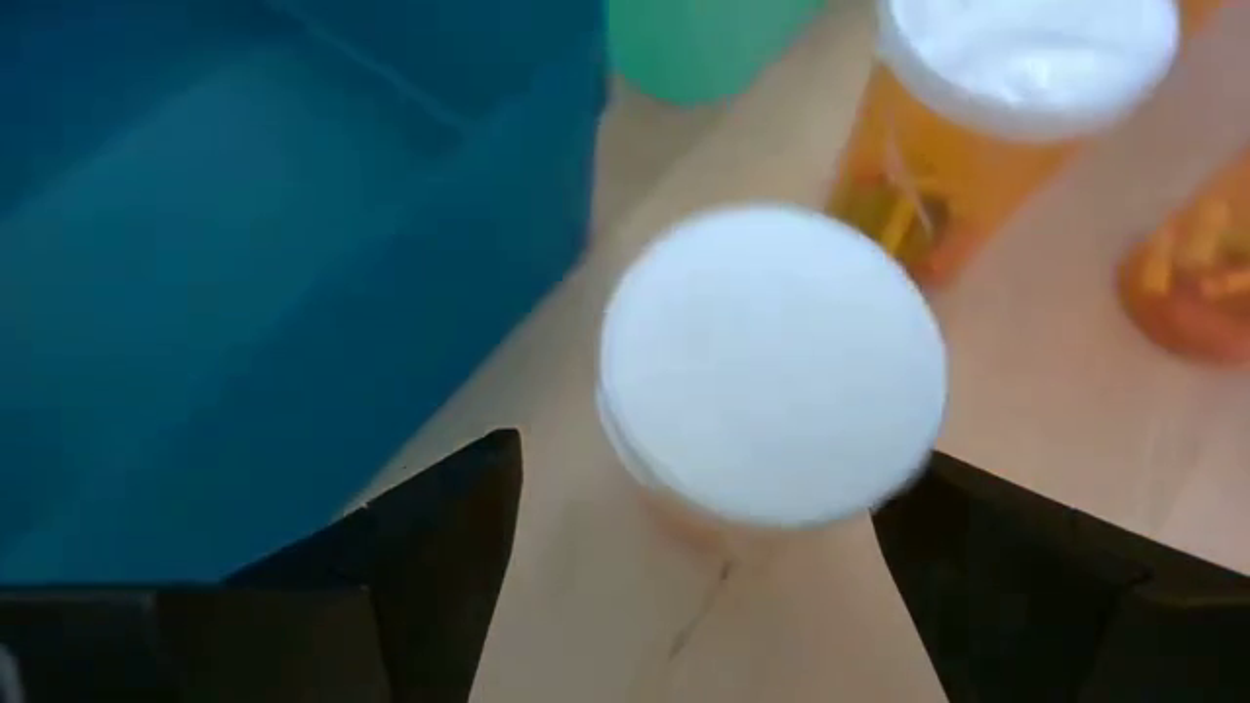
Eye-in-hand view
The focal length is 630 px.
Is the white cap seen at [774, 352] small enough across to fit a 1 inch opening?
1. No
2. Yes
1. No
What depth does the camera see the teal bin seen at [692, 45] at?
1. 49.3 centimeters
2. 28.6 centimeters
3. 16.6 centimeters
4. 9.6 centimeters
3. 16.6 centimeters
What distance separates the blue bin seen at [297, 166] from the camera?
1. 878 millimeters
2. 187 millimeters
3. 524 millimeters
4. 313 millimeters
2. 187 millimeters
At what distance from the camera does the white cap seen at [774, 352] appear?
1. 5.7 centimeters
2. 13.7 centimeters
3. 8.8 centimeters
3. 8.8 centimeters
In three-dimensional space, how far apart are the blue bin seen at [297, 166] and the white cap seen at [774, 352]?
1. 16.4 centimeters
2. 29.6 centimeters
1. 16.4 centimeters
